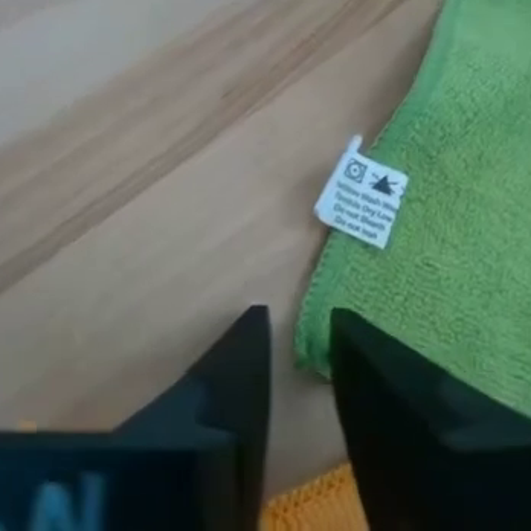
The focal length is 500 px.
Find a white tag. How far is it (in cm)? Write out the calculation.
Location: (362, 194)
Edges: (331, 173), (399, 210)
Size in pixels = √((399 - 331)² + (210 - 173)²) = 77 px
Actual size ≈ 2.0 cm
Depth = focal length · actual size / size in pixels = 500 · 2.0 / 77 = 13.0 cm
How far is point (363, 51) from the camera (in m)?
0.14
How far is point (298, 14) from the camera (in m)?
0.14
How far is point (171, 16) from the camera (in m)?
0.12
